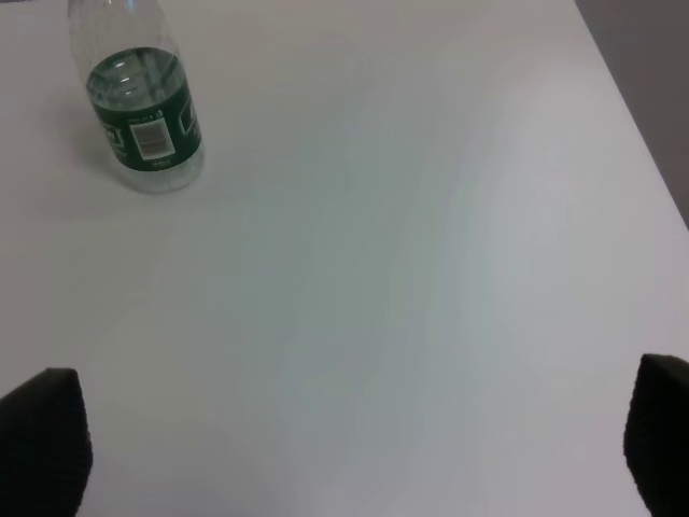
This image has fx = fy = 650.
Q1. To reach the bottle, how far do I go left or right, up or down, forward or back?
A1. Left by 12.7 cm; up by 4.1 cm; forward by 29.3 cm

